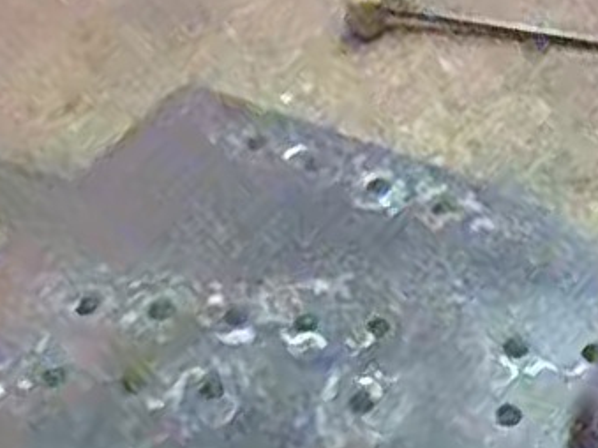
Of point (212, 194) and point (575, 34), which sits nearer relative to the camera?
point (212, 194)

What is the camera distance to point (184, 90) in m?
1.517

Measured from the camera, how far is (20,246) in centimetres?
133.2

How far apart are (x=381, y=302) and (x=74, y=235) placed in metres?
0.334

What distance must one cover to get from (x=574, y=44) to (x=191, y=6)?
0.515 metres

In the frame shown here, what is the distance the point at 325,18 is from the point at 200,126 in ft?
1.006

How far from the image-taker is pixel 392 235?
1280mm

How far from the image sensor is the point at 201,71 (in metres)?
1.562

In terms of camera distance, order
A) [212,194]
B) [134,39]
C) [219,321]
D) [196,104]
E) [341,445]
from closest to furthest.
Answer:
[341,445] < [219,321] < [212,194] < [196,104] < [134,39]

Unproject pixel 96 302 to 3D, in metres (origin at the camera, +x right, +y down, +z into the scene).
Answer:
(-0.192, 0.074, 1.256)

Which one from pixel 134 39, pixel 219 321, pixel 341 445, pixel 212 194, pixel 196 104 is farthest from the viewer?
pixel 134 39

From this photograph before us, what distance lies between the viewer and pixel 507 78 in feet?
5.077

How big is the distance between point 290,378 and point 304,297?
96mm

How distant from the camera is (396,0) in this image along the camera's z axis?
1648 mm

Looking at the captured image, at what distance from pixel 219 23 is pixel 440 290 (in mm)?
617

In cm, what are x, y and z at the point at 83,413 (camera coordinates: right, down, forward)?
(-18.7, 16.7, 116.4)

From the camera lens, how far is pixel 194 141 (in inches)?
56.45

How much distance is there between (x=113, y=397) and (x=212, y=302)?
133 mm

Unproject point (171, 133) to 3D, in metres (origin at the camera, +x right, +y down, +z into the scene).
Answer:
(-0.142, -0.104, 1.450)

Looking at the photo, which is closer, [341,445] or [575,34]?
[341,445]

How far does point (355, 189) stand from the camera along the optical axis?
1.338 metres

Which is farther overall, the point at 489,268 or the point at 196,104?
the point at 196,104

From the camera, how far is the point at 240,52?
5.246 ft
